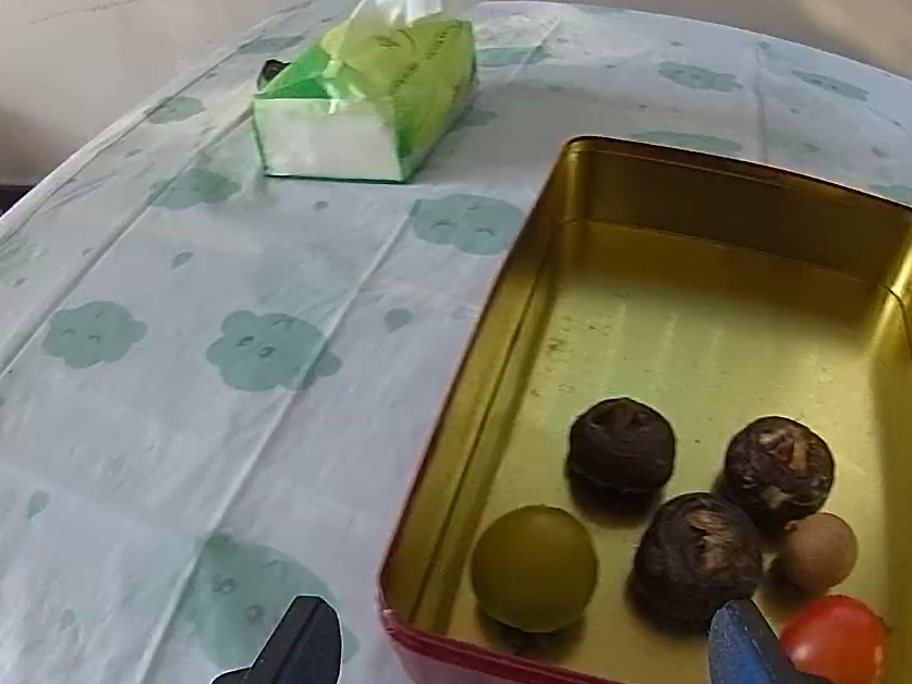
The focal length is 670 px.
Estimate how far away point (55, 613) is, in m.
0.19
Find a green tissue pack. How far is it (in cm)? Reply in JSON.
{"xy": [364, 104], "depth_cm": 31.1}
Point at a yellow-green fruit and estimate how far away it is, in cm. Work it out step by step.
Pixel: (533, 561)
Endpoints: (534, 505), (534, 632)
Apparent size = 632 - 505 = 127 px
Real size ≈ 3.5 cm
Distance = focal length · real size / apparent size = 670 · 3.5 / 127 = 18.5 cm
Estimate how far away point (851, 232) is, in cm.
27.7
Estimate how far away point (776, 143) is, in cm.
38.4
